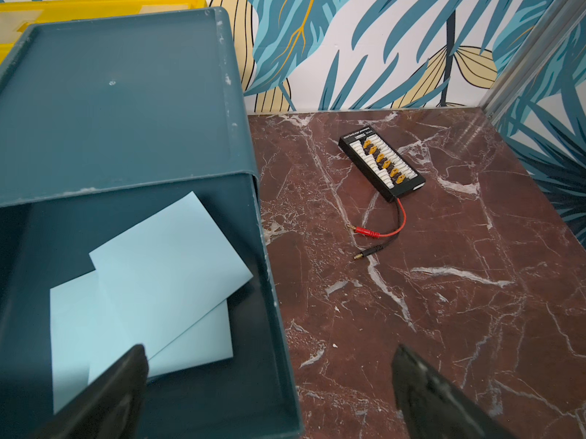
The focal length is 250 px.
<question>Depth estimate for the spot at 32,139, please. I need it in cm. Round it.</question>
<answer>14 centimeters from the camera.</answer>
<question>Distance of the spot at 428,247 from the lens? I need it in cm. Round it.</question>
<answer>38 centimeters.</answer>
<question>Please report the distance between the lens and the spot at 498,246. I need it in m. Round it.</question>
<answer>0.39 meters.</answer>
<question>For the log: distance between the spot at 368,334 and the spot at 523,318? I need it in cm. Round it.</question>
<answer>About 20 centimeters.</answer>
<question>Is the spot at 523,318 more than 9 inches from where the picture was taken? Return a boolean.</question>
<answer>true</answer>
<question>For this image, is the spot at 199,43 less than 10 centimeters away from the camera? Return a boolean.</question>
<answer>false</answer>
